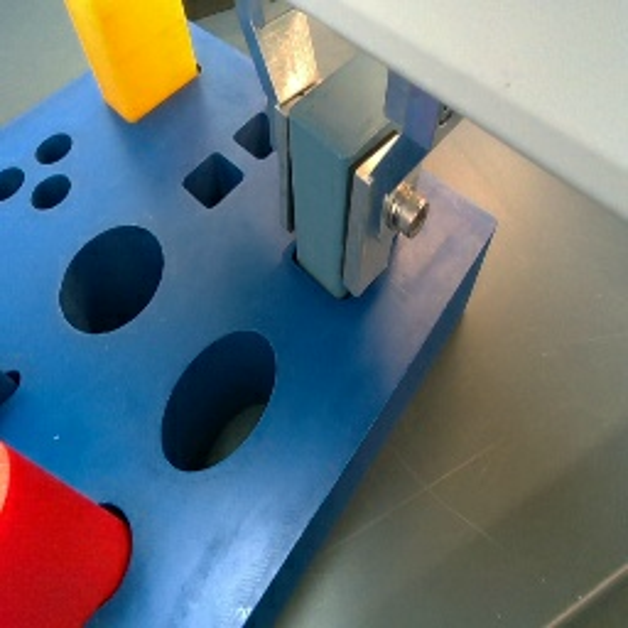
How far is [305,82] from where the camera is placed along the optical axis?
13.0cm

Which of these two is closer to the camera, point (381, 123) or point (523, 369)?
point (381, 123)

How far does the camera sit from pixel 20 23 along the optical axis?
36.2 cm

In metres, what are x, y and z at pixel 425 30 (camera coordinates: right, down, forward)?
(0.021, -0.038, 0.068)

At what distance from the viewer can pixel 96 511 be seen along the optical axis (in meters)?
0.100

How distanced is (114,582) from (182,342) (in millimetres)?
62

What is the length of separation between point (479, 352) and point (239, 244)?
124 millimetres

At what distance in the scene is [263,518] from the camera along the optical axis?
0.376 ft

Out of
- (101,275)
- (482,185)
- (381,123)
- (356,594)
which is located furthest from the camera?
(482,185)

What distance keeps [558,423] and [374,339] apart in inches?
4.01

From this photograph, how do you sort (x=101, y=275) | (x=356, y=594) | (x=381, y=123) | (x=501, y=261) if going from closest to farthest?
(x=381, y=123)
(x=356, y=594)
(x=101, y=275)
(x=501, y=261)

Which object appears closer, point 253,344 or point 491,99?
point 491,99

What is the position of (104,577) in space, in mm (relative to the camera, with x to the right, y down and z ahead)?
(-54, 52, 101)

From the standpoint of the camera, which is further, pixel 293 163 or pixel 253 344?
pixel 253 344

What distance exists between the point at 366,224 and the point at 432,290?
0.043 meters

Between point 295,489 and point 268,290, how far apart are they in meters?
0.059

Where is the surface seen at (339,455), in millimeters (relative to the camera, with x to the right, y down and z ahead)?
(10, 33, 122)

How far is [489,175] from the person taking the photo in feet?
0.806

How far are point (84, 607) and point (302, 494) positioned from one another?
0.202 ft

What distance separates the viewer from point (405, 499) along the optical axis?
0.164 m

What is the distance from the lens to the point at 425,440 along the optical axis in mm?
174

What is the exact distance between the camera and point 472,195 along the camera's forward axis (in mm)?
239

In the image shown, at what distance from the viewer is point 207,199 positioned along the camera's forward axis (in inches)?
7.81
